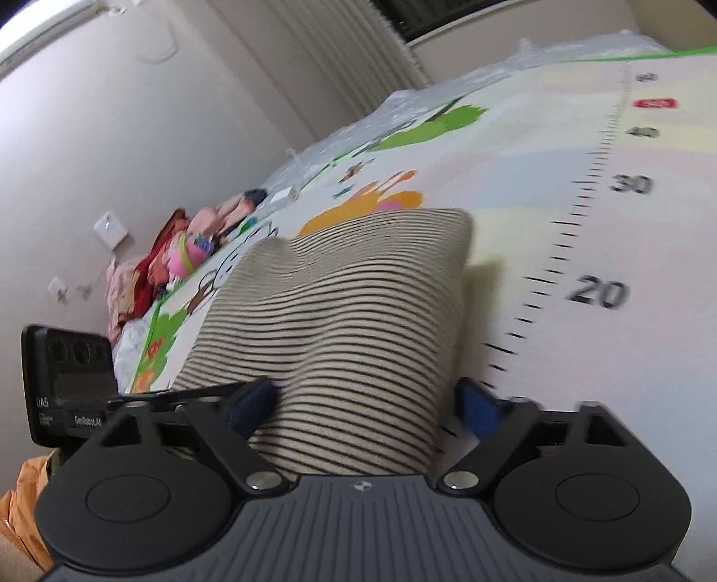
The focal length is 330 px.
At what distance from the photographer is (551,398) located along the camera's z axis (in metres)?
0.12

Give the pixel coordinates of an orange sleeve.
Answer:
(23, 506)

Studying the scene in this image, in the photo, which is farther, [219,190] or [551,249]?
[219,190]

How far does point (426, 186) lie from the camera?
1.123ft

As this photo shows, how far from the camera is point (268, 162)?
1825 mm

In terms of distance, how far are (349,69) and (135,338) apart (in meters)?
2.13

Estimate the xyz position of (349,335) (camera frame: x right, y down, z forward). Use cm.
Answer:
(-0.5, 1.1, 12.2)

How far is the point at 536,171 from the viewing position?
0.811 ft

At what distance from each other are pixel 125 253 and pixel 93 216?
26.5cm

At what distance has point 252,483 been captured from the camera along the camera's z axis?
5.5cm

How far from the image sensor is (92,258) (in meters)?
1.20

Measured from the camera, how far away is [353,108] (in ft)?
7.07

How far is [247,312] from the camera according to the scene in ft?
0.54

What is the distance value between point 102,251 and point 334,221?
4.837 feet

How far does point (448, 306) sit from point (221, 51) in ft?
7.48

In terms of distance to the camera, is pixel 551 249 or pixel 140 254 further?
pixel 140 254

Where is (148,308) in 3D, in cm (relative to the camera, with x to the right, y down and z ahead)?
(-78.4, 1.5, 103.8)

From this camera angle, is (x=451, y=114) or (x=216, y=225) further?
(x=216, y=225)
